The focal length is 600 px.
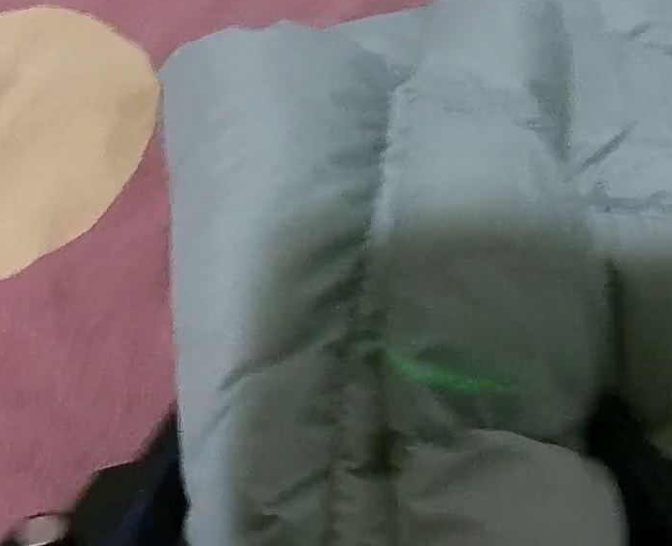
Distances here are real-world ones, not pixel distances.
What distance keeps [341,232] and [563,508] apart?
53 mm

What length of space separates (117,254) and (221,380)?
0.181 feet

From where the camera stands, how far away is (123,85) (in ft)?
0.49

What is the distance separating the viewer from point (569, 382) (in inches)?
3.49

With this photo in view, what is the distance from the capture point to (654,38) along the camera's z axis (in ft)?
0.44

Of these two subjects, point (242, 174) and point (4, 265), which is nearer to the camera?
point (242, 174)

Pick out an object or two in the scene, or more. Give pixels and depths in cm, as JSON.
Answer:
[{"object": "jacket", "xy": [646, 172], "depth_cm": 12.1}]

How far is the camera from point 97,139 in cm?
14.1

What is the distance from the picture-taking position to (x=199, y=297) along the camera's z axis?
9.5 centimetres

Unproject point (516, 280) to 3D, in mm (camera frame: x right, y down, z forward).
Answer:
(27, 1, 88)

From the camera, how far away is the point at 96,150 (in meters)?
0.14

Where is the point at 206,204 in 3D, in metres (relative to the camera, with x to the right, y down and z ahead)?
(-0.022, -0.012, 0.101)

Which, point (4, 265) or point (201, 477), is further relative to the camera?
point (4, 265)

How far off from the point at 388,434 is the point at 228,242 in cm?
3.9

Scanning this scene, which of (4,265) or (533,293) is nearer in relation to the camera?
(533,293)

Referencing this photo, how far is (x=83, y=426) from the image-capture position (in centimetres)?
11.1

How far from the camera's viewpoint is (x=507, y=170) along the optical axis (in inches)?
3.74
